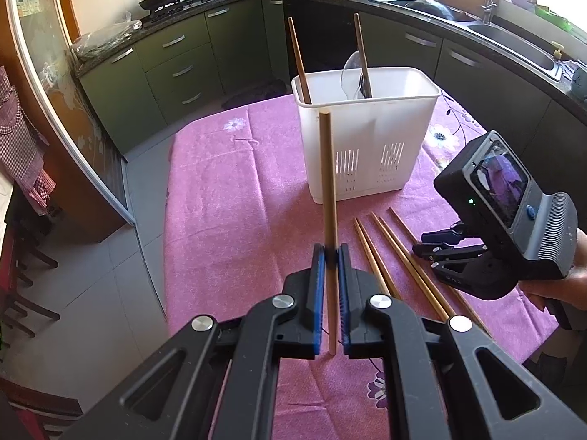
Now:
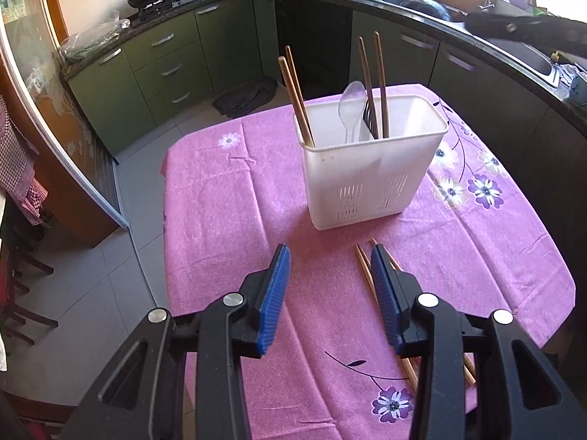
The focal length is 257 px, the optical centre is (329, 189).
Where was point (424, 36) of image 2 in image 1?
[427, 35]
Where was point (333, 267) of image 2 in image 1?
hidden
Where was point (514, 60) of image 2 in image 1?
[516, 55]
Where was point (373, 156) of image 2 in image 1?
[368, 116]
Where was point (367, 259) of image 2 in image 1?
[365, 233]
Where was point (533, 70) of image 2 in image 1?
[535, 65]
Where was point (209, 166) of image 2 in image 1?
[214, 147]
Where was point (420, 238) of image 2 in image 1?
[421, 214]
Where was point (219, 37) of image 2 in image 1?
[229, 39]
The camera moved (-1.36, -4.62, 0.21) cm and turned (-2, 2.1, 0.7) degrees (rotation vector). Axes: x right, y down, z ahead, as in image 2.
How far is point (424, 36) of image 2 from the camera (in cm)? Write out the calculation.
Same point in image 1: (427, 35)
Lens distortion: too large to triangulate
Depth ~ 70.8 cm
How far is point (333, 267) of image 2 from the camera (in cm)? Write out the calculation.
Same point in image 1: hidden, so can't triangulate
Depth ~ 30.6 cm
